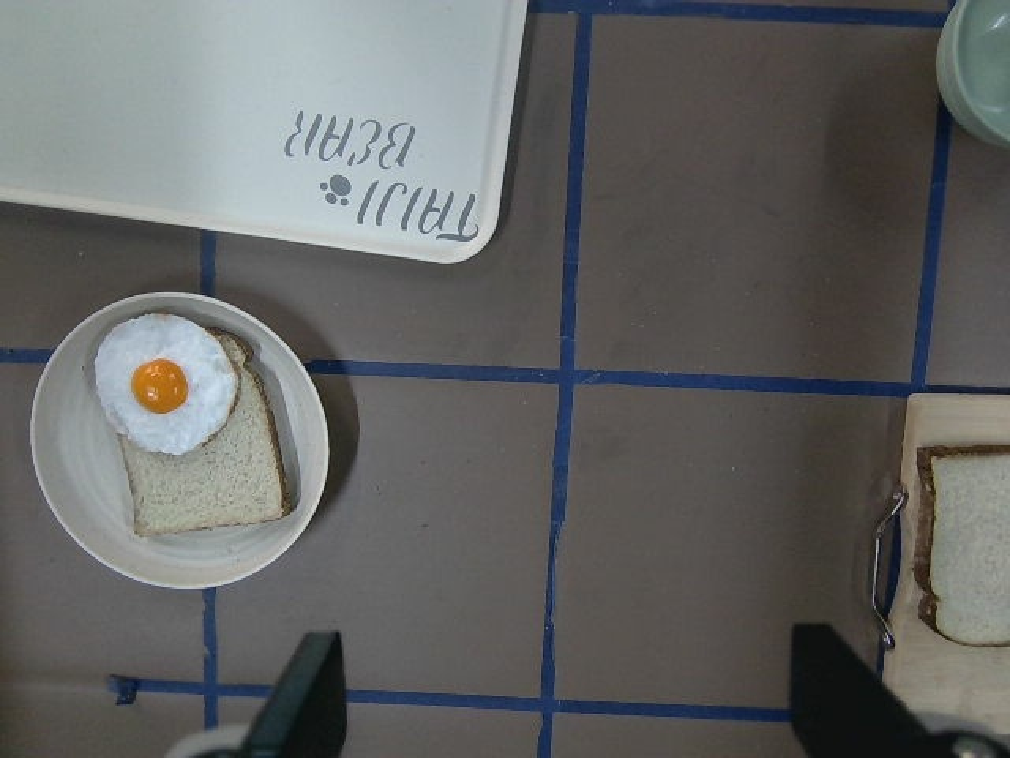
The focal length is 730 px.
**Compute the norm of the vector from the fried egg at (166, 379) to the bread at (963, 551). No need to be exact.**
54 cm

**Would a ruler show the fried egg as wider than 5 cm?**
yes

